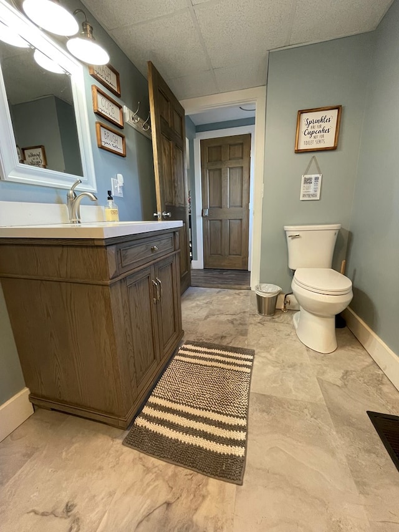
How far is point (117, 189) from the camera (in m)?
1.613
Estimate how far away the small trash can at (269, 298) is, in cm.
193.8
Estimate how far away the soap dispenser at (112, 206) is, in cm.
142.9
